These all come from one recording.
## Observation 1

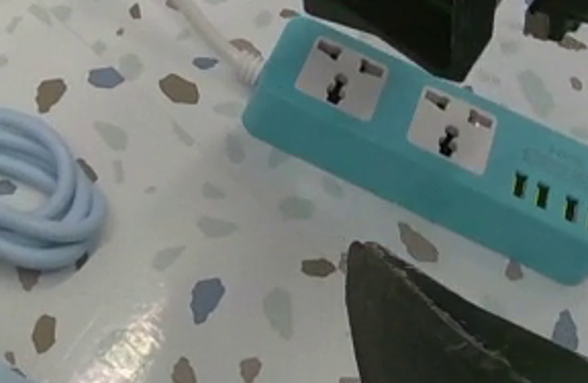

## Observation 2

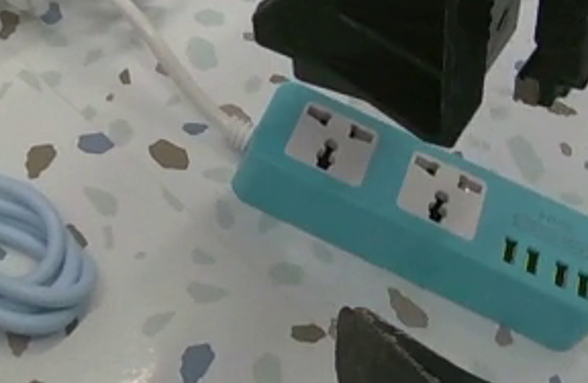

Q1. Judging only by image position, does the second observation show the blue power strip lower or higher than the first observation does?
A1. lower

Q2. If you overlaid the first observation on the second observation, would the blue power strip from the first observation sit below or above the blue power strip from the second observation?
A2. above

